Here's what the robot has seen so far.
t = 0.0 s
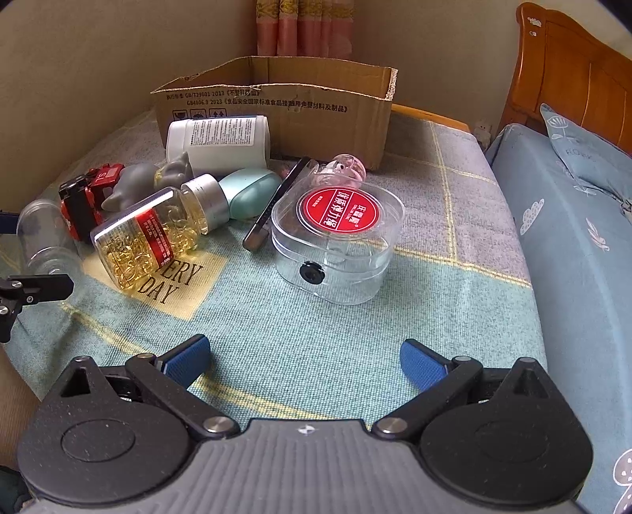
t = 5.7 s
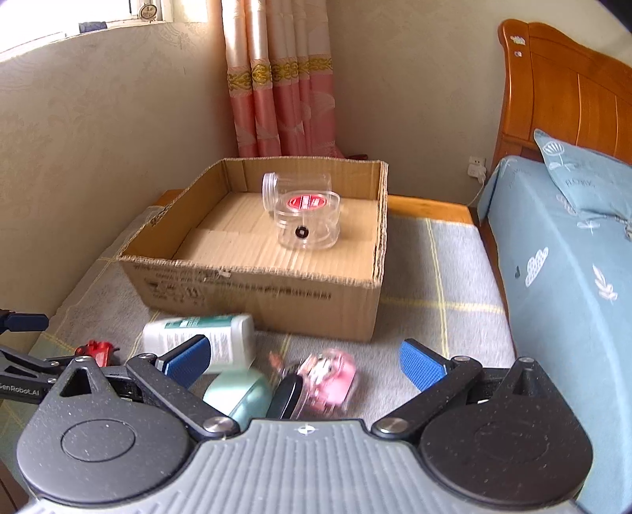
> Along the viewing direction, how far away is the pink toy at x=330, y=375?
Somewhere near 8.4 inches.
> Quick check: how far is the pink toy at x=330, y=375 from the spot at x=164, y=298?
Somewhere around 7.1 inches.
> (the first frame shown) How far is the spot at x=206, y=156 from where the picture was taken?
8.4 inches.
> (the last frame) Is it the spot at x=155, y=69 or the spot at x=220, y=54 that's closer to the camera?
The spot at x=155, y=69, by the look of it.
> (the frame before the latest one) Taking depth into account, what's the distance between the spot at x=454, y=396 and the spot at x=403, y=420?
I'd say 0.8 inches.
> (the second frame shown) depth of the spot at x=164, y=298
Around 10.8 inches.
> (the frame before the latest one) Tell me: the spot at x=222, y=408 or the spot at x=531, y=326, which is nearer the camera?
The spot at x=222, y=408 is the nearer one.
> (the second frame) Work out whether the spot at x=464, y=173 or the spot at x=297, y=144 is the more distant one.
The spot at x=464, y=173, by depth.
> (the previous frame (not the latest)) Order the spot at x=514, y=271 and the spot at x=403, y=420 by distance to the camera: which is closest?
The spot at x=403, y=420, it seems.
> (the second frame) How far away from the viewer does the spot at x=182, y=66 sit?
The camera is 18.9 inches from the spot at x=182, y=66.
